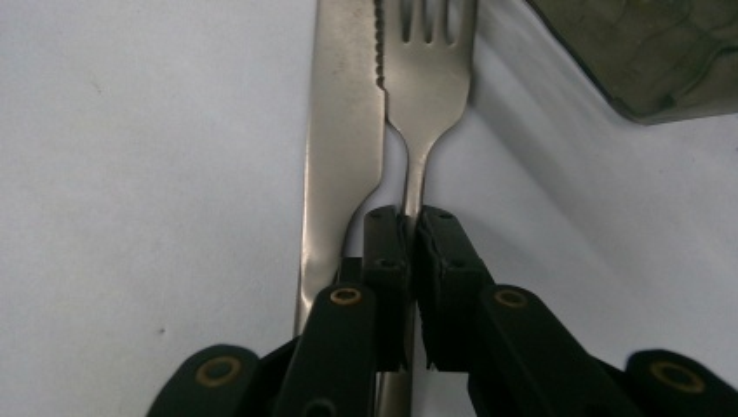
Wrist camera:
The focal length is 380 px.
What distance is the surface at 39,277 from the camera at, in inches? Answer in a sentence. Seen from the camera, the surface at 39,277 lies at a depth of 4 in.
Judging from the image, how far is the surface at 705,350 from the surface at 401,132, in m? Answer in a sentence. From the surface at 705,350 to the surface at 401,132 it is 0.11 m.
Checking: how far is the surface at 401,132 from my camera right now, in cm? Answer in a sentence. The surface at 401,132 is at a depth of 10 cm.
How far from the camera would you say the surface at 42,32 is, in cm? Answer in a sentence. The surface at 42,32 has a depth from the camera of 10 cm.
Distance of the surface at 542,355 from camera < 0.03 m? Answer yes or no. no
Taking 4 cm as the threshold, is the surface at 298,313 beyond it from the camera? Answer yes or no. yes
